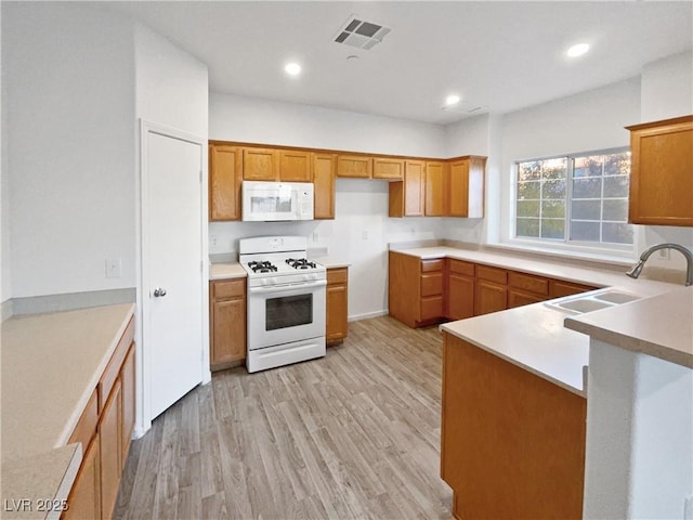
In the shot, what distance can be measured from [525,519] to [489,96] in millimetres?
3931

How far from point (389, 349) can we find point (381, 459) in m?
1.77

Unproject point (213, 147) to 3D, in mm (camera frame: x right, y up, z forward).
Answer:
(-1335, 1128, 3492)

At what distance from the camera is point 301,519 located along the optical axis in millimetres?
1772

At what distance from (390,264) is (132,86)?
3673 millimetres

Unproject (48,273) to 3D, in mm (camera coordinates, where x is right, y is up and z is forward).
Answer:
(-1778, -81, 2068)

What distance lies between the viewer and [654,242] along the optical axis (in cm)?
303

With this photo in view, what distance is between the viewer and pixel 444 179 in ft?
16.7

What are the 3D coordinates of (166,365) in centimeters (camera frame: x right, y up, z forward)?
(-136, -79, 261)

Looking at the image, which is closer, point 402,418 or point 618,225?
point 402,418

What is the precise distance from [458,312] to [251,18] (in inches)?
148

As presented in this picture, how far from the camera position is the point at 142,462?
7.04 ft

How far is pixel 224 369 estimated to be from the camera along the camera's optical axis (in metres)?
3.41

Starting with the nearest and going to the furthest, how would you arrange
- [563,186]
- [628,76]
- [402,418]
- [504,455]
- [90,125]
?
[504,455]
[90,125]
[402,418]
[628,76]
[563,186]

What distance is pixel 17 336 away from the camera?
167cm

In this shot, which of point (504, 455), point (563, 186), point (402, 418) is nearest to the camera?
point (504, 455)

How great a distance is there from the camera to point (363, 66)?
308cm

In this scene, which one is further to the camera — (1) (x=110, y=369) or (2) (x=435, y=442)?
(2) (x=435, y=442)

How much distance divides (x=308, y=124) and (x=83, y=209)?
107 inches

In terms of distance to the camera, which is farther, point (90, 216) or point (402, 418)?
point (402, 418)

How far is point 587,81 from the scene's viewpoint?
3.43 m

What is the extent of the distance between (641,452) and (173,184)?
9.41 feet

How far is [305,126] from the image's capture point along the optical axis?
4.18m
